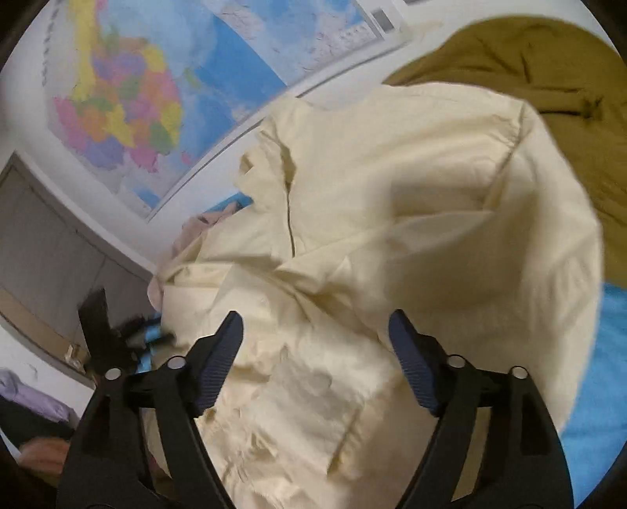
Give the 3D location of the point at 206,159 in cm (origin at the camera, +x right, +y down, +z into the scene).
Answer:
(-21.3, -19.3, 41.1)

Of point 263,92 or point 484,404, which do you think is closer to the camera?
point 484,404

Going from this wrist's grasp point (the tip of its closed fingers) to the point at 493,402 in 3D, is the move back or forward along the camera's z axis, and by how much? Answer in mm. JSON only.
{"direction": "back", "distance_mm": 76}

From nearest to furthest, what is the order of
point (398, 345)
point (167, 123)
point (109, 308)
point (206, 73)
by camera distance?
point (398, 345) < point (206, 73) < point (167, 123) < point (109, 308)

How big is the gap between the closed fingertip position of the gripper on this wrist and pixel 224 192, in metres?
0.446

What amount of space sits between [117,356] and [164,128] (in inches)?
15.67

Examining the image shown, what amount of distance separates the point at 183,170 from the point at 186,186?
1.88 inches

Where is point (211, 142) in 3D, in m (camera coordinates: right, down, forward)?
(-0.187, -0.208, 0.373)

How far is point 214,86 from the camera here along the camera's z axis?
262mm

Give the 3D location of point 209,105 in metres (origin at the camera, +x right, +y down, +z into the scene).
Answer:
(-0.167, -0.240, 0.300)

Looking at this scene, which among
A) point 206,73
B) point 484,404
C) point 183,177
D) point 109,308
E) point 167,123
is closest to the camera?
point 484,404

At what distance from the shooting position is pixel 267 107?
288 millimetres

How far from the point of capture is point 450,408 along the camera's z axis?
5.0 centimetres

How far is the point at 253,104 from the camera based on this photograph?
0.288 meters

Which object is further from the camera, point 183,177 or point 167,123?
point 183,177

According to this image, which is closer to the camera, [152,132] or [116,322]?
[152,132]

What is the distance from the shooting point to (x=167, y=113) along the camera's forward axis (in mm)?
311

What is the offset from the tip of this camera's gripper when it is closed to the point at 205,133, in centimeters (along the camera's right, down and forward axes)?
(-19.8, -26.0, 23.0)

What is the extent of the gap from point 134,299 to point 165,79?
3.910 ft

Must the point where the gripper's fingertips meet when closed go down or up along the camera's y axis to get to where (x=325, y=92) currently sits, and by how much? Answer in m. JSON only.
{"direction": "up", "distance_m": 0.241}

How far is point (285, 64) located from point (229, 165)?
9.27 inches

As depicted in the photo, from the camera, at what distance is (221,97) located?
28.3 cm

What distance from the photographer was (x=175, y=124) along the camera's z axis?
33.8 cm

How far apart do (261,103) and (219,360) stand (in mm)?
329

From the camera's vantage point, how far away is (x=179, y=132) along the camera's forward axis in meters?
0.358

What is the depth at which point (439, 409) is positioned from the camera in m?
0.056
